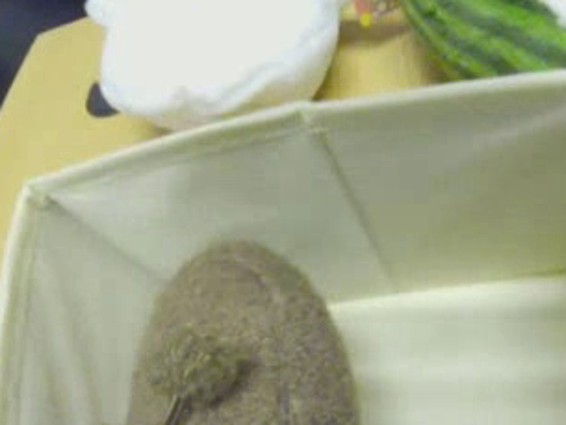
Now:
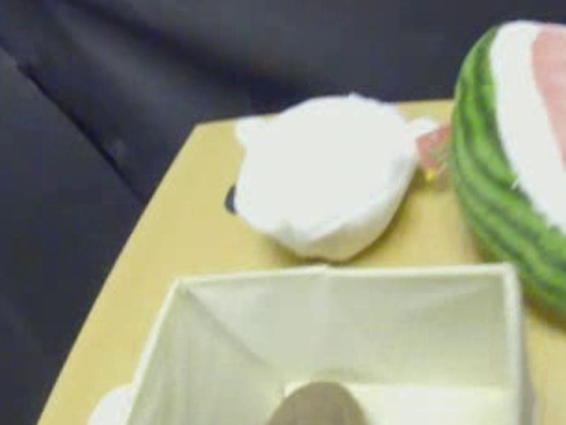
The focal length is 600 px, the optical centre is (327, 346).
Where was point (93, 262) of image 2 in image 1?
out of view
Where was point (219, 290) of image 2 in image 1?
[102, 185]
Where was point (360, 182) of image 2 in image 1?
[282, 27]
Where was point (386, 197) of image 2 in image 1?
[319, 44]
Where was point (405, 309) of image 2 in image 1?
[451, 161]
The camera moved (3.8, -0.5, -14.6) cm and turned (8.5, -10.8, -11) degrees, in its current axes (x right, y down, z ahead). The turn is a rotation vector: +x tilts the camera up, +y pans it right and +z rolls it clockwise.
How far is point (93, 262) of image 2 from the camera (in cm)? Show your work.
Match in image 1: out of view, so can't triangulate
Estimated depth ≈ 95.0 cm
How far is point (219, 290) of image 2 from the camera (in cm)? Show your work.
Match in image 1: (102, 185)
Lens distortion: too large to triangulate
Estimated depth ≈ 33.2 cm
